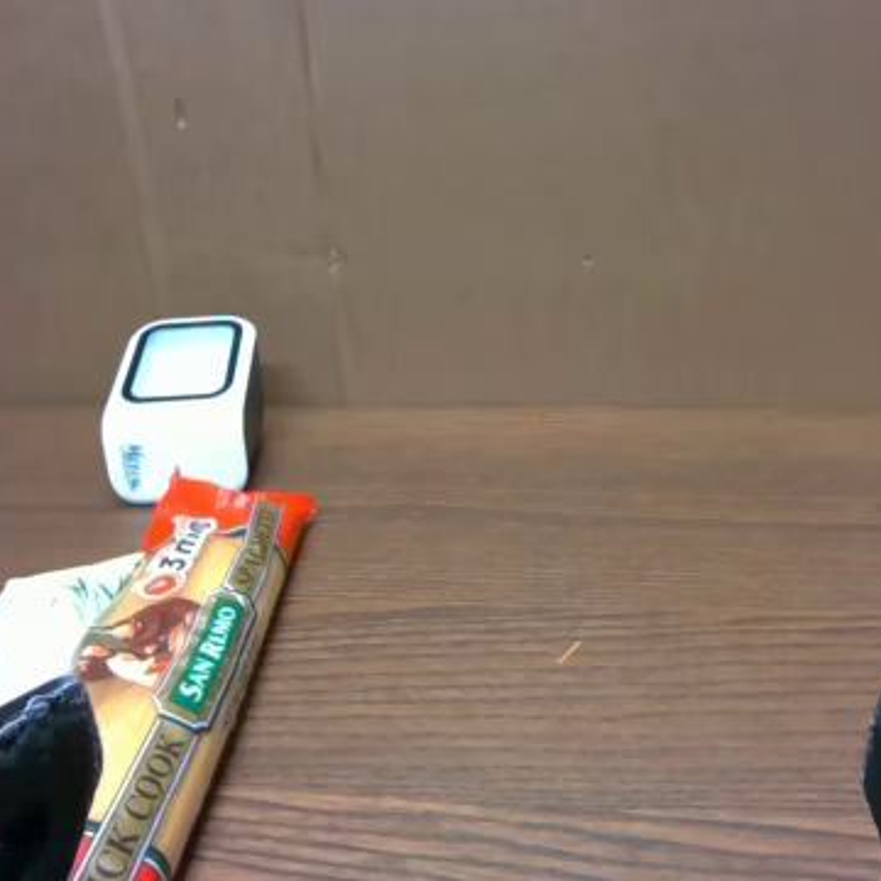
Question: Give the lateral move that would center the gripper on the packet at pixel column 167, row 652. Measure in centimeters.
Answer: 13.1 cm to the left

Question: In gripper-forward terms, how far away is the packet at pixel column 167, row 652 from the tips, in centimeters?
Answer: approx. 19.1 cm

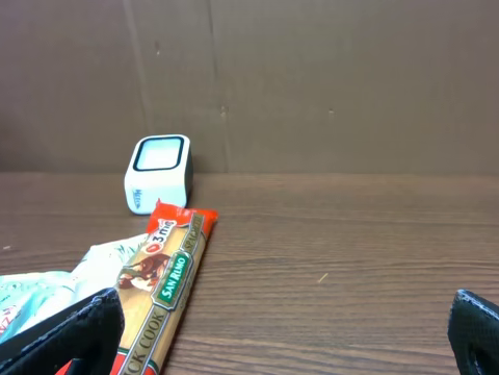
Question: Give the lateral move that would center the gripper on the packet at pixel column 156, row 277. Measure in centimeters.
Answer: 12.7 cm to the left

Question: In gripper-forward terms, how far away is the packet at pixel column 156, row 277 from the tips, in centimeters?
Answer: approx. 19.1 cm

